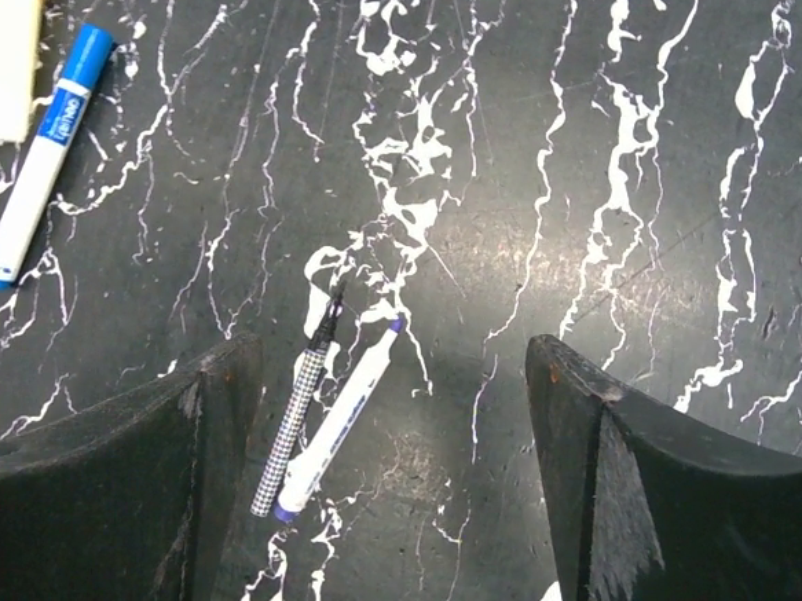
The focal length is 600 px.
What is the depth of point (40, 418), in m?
0.308
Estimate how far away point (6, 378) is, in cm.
31.0
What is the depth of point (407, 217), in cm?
30.0
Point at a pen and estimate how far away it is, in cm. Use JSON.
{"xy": [307, 469], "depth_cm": 28.8}
